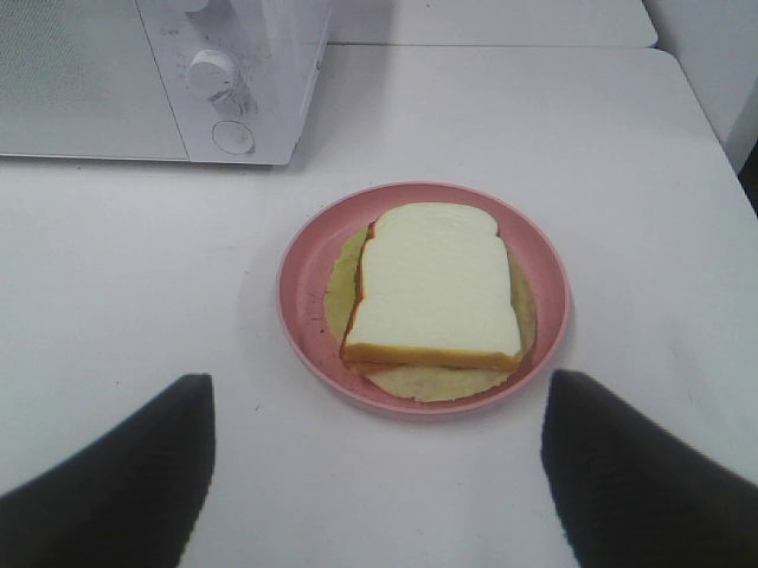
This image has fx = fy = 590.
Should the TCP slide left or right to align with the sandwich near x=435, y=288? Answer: Right, as far as I can tell.
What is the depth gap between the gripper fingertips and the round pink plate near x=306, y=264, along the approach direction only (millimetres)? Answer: I'd say 329 millimetres.
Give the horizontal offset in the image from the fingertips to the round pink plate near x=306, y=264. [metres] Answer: 0.050 metres to the left, roughly.
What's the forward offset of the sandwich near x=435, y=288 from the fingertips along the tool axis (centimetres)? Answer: That'd be 26.1 centimetres.
